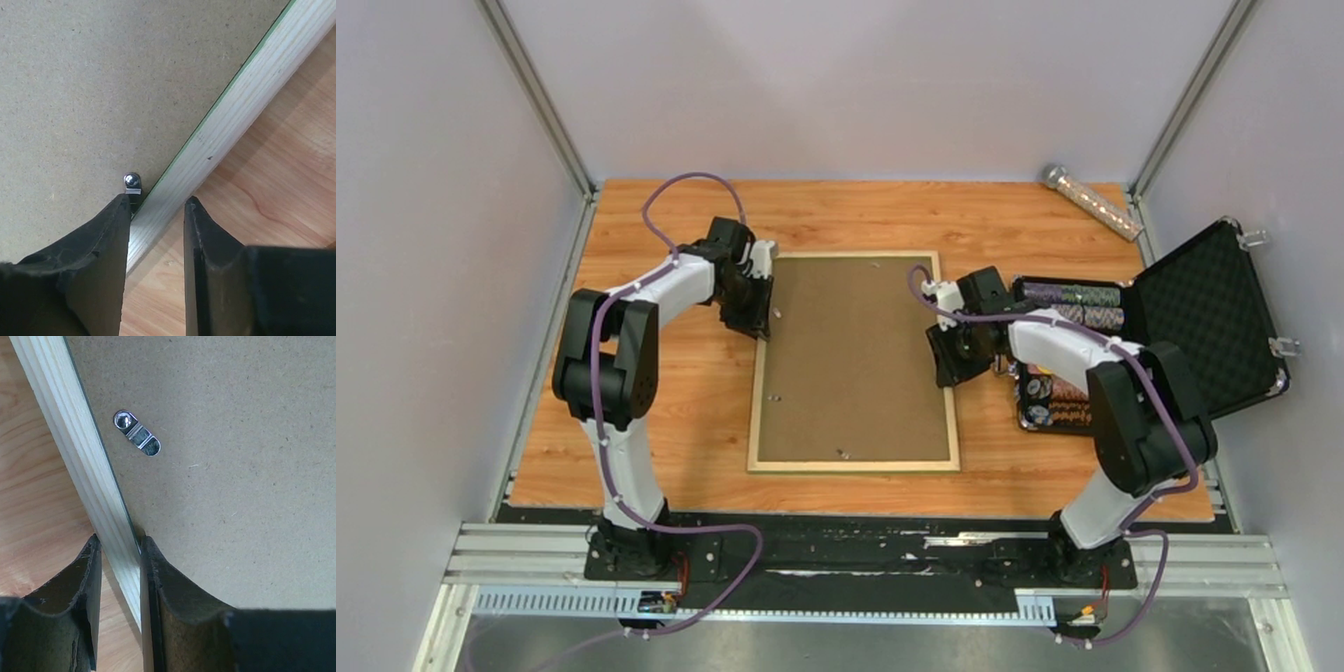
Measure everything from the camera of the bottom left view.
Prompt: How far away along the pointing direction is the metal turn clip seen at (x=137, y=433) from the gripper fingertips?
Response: It's 24 millimeters.

